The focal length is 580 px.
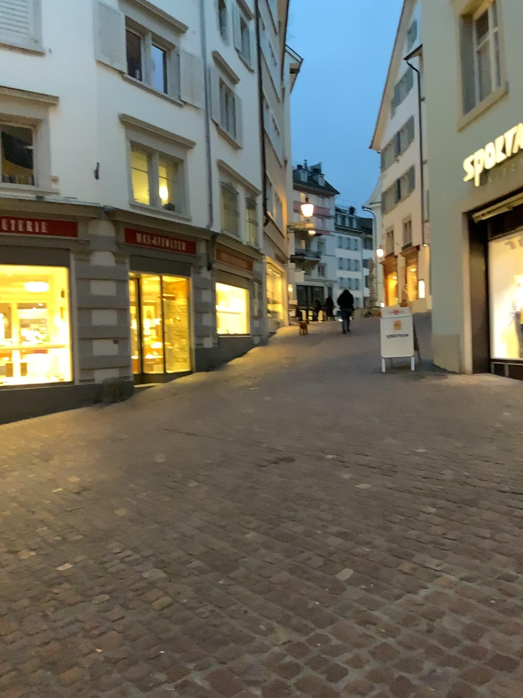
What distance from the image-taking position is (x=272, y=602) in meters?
2.56

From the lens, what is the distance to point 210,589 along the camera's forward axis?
2.77 metres

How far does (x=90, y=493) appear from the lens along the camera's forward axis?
4707 millimetres

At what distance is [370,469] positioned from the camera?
14.0 ft

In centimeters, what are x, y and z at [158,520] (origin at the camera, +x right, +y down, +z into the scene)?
(-68, 119, 383)

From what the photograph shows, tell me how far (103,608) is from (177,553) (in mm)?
582

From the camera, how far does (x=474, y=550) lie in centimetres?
278

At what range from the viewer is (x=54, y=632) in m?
2.58

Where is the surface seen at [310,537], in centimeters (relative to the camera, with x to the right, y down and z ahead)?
(28, 108, 321)

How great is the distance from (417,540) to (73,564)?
1911mm

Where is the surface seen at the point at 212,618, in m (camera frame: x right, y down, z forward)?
(-0.21, 1.19, 2.49)

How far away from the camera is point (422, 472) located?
407 centimetres

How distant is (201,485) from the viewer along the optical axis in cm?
449

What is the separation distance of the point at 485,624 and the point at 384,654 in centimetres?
42

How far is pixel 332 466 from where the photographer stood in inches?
176
